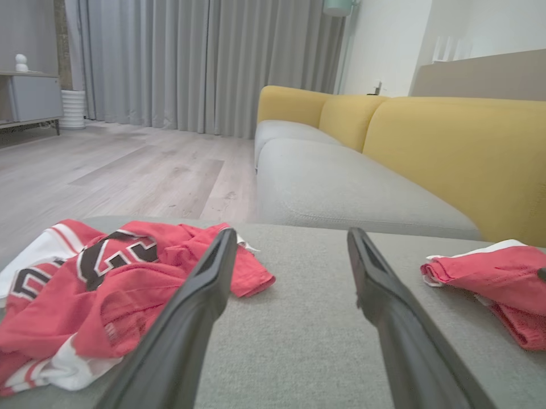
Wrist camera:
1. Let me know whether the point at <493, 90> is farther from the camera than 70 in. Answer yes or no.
No.
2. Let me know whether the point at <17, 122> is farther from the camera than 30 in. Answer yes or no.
Yes.
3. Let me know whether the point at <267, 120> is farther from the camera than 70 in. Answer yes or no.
Yes.
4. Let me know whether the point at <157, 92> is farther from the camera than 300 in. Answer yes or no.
No.
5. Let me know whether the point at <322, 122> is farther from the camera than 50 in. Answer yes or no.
Yes.
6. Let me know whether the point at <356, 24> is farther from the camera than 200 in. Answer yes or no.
No.
